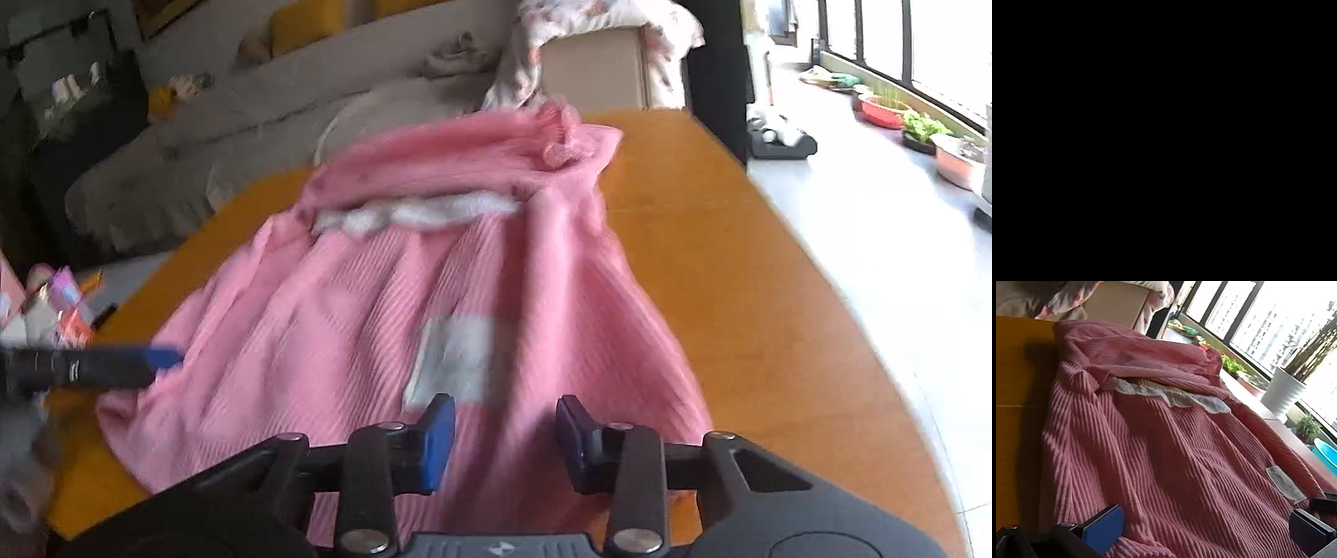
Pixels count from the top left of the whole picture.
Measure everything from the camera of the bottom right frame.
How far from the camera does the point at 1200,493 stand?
193 millimetres

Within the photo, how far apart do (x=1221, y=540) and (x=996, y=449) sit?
0.17 metres

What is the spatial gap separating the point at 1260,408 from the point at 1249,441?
7.86 inches

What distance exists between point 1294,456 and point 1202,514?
177mm

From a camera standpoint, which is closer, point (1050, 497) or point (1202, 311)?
point (1050, 497)

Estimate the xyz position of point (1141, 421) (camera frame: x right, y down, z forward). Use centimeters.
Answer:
(-2.3, 0.2, 24.6)

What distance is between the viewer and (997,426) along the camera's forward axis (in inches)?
7.13

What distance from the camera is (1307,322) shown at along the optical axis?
7.316ft

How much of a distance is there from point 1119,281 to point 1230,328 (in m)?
2.69

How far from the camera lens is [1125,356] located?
324 millimetres

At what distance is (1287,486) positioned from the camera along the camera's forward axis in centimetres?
26.0

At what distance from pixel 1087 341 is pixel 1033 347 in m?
0.08

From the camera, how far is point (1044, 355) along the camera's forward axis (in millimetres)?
306

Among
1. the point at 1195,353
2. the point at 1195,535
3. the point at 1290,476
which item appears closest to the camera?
the point at 1195,535

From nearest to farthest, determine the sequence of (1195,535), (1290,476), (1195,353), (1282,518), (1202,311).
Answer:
(1195,535), (1282,518), (1290,476), (1195,353), (1202,311)

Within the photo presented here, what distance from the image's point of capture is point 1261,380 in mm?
2620

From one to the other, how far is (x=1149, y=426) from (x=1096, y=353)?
12.4 centimetres

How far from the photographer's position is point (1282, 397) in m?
2.03

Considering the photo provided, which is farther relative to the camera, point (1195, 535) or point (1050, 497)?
point (1195, 535)

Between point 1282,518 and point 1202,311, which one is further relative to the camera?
point 1202,311

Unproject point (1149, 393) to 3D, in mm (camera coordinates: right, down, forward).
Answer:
(-18, -27, 277)

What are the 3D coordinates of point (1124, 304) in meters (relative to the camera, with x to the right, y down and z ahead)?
(-0.170, -0.434, 0.934)

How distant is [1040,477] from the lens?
16.2cm
